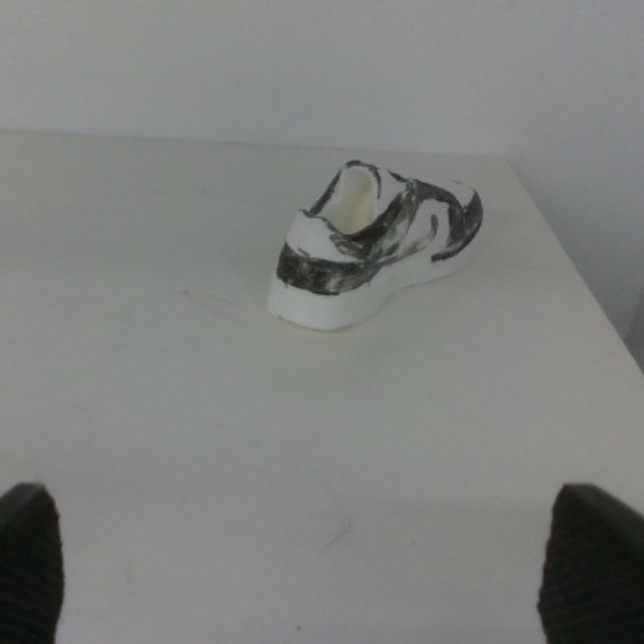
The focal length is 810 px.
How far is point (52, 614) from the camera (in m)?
0.110
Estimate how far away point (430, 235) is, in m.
0.459
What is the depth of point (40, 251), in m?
0.477
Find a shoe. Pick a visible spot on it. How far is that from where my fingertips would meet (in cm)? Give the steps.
Where the fingertips would meet: pixel (309, 535), depth ≈ 11.9 cm
Shoe: pixel (381, 238), depth ≈ 42.5 cm
Forward = object depth − fingertip depth = 42.5 − 11.9 = 30.6 cm
Right of the fingertips ≈ 5.5 cm
Down from the fingertips ≈ -7.4 cm
Straight-line distance = √(forward² + right² + down²) = √(30.6² + 5.5² + (-7.4)²) = 32.0 cm
